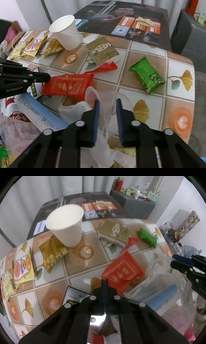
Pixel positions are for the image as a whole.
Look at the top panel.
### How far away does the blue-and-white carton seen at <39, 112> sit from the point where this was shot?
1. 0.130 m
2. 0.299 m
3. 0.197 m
1

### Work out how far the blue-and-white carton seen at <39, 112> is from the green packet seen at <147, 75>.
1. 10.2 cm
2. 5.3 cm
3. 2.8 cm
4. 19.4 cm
4

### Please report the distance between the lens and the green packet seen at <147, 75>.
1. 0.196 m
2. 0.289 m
1

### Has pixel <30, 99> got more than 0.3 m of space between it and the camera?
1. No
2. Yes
1

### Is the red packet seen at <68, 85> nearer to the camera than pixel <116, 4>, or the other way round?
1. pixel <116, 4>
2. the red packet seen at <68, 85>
2

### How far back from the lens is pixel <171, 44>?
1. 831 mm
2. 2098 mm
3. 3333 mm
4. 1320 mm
1

